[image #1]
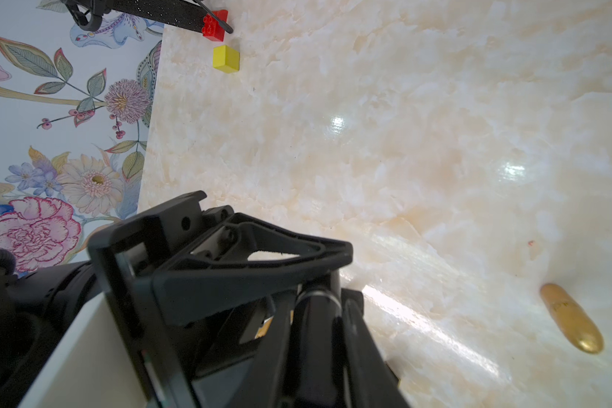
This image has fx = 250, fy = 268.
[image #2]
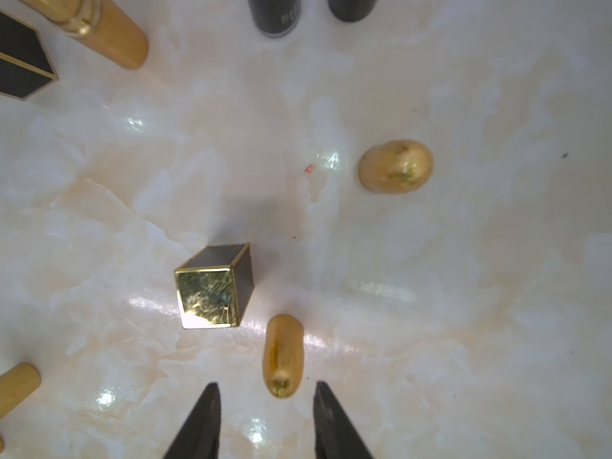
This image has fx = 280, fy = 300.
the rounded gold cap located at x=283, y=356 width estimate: 0.017 meters
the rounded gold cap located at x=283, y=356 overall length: 0.038 meters
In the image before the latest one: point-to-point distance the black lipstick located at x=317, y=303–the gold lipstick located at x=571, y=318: 0.190 meters
